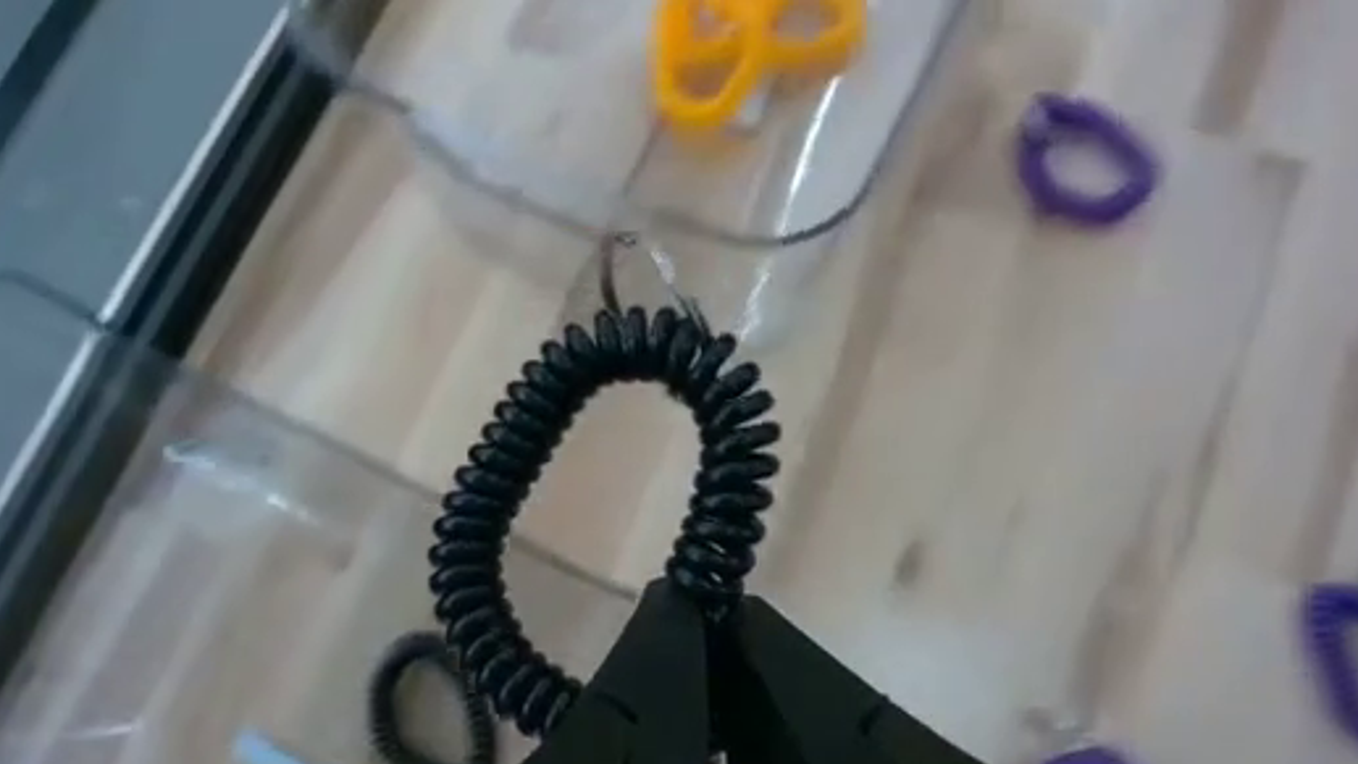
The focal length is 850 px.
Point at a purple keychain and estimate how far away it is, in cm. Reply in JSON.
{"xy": [1065, 119], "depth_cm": 34.5}
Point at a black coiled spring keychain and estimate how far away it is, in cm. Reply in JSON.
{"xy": [655, 350], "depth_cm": 11.5}
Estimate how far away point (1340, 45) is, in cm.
34.2
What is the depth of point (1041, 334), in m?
0.335
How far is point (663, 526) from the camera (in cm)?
32.9
